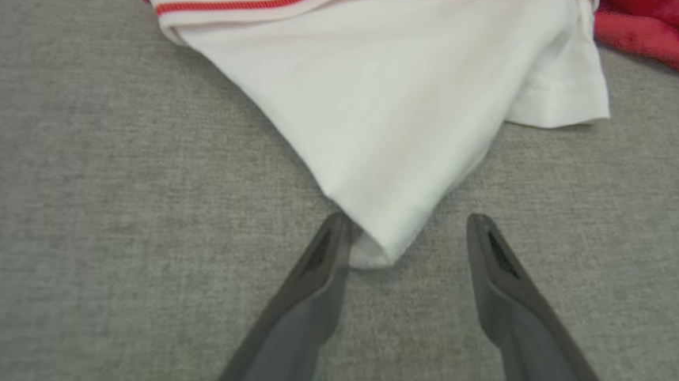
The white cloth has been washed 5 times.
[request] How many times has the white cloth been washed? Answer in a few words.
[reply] 5 times
[request] How far into the scene is pixel (54, 133), counting from the camera? Reply in plain English.
[reply] I'd estimate 0.116m.
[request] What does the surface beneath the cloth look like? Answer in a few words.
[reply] Grey woven fabric
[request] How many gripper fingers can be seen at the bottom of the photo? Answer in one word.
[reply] Two
[request] What depth does the camera see pixel (341, 99) at? Reply in plain English.
[reply] Depth: 0.111m.
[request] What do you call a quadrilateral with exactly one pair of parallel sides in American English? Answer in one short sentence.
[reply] It is called a trapezoid.
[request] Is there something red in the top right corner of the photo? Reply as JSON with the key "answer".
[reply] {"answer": "yes"}
